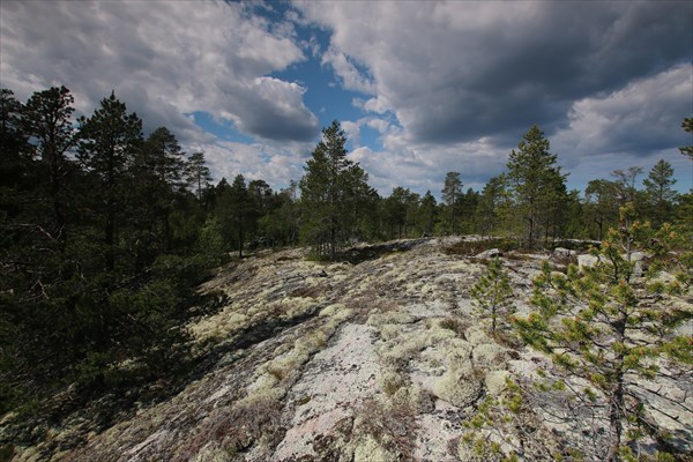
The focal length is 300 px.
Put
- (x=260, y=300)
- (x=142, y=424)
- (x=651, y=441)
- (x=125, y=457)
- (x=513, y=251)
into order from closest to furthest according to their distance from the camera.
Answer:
(x=651, y=441) < (x=125, y=457) < (x=142, y=424) < (x=260, y=300) < (x=513, y=251)

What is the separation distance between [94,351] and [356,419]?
32.4 feet

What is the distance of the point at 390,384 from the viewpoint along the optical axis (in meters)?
6.56

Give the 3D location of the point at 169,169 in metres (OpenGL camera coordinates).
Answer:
(-17.05, 5.94, -28.38)

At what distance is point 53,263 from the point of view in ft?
30.9

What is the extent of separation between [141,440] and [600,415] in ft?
32.7

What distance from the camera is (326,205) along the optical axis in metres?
28.0

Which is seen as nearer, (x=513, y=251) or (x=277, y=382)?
(x=277, y=382)

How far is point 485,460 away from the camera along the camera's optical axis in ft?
15.1

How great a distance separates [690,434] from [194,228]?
4204 cm

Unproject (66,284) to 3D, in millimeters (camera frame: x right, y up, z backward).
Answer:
(-8937, -1714, -9414)

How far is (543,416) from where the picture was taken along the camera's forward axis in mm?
5176

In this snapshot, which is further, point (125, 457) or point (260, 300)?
point (260, 300)

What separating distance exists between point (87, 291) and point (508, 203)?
27615 millimetres

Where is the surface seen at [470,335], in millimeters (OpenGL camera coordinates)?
(3334, -2807, -7922)

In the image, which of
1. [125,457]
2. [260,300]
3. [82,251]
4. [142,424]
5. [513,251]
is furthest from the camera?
[513,251]

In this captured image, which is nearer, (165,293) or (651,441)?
(651,441)

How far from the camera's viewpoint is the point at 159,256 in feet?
41.2

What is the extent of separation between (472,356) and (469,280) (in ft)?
20.5

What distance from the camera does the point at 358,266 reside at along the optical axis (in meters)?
23.1

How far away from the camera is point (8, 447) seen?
9328 mm

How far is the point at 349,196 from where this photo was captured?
1170 inches

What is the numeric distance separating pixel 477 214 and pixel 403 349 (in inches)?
2054
